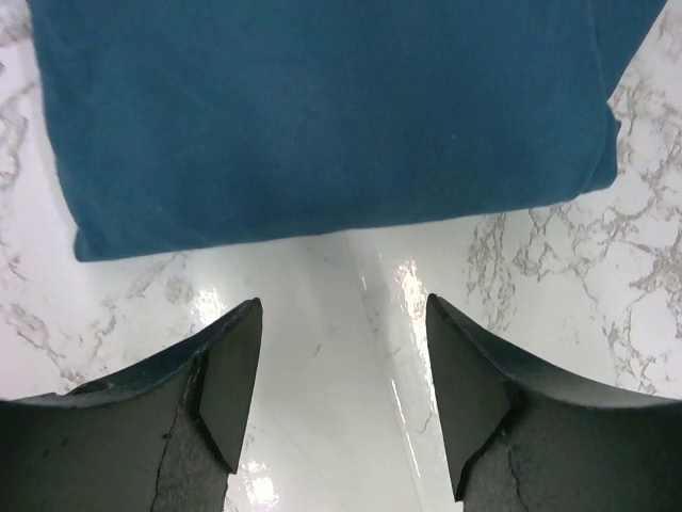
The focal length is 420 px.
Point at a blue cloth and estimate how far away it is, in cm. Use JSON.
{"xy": [211, 122], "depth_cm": 15.7}
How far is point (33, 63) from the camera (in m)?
0.18
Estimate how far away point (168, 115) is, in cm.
15.7
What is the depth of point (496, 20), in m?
0.16
